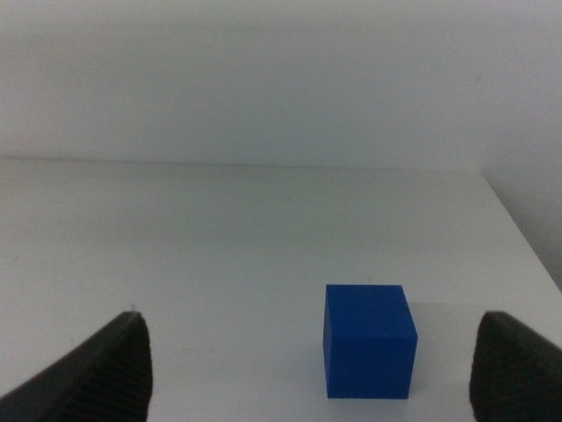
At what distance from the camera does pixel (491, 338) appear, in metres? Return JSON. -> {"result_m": 0.110}
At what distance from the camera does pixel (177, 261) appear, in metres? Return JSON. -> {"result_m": 0.459}
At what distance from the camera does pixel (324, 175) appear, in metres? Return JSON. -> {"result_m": 0.630}
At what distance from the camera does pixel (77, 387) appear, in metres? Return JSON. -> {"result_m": 0.083}
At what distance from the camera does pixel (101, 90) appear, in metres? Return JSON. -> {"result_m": 0.611}
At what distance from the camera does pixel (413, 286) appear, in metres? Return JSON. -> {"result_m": 0.434}
